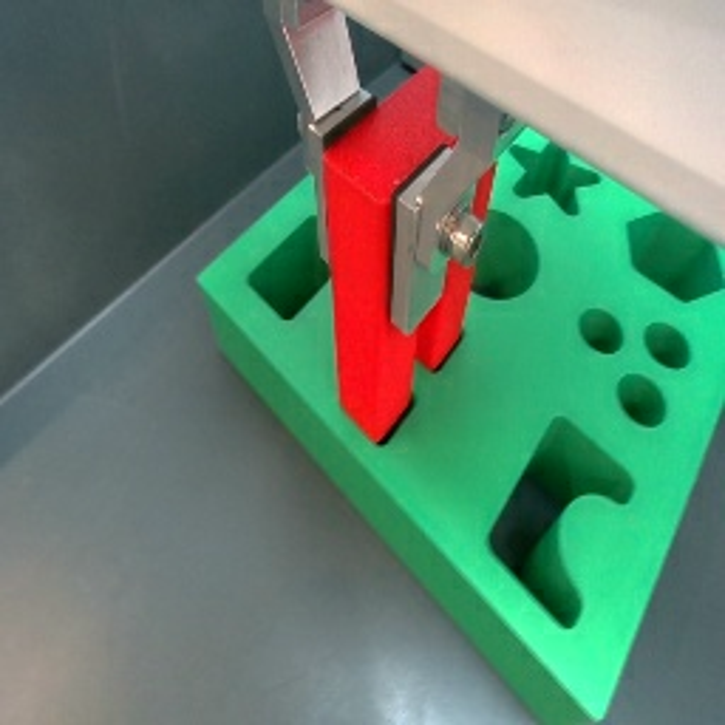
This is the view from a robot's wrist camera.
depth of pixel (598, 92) About 6.3 cm.
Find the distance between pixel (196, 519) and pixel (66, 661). About 7.1 cm.
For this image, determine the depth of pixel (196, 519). About 22.8 cm.
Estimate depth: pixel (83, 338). About 27.8 cm.
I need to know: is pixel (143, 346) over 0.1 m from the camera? Yes.
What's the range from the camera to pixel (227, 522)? About 22.7 cm.
